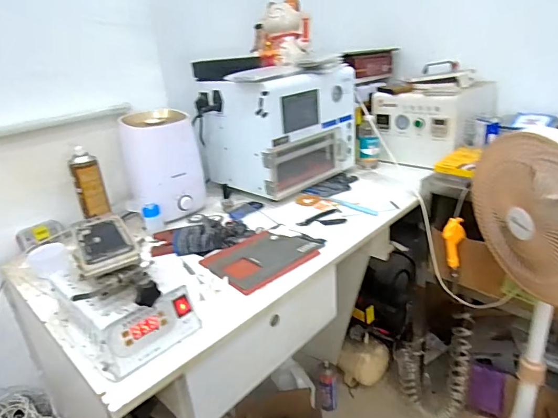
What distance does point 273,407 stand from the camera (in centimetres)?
113.6

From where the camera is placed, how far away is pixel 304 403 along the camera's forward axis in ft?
3.738

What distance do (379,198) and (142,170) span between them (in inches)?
24.15

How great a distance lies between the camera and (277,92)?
0.944 meters

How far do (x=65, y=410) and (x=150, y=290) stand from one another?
793 mm

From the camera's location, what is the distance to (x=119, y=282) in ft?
1.815

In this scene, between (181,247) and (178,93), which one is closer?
(181,247)

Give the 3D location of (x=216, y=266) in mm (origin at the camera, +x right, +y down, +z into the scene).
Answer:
(-125, 116, 784)

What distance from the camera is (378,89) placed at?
1.297 m

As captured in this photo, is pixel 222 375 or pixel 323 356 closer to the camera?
pixel 222 375

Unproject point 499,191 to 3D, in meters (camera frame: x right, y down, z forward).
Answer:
(0.432, -0.033, 0.761)

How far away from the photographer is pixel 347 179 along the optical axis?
3.887 ft

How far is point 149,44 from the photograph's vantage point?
1038 millimetres

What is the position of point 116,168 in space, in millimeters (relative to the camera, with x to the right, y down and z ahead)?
(-439, -109, 1050)

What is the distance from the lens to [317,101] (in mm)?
1047

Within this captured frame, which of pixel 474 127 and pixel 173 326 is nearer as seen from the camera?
pixel 173 326

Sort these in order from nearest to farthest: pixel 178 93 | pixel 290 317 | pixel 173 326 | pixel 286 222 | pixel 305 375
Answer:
pixel 173 326 → pixel 290 317 → pixel 286 222 → pixel 178 93 → pixel 305 375

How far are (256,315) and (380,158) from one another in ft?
2.566

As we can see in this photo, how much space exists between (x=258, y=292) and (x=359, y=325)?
0.694 m

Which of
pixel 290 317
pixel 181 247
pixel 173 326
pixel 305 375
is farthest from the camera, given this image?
pixel 305 375

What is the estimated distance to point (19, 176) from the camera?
0.930 m

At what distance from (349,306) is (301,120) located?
57.9cm

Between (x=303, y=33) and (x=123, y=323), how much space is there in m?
0.905
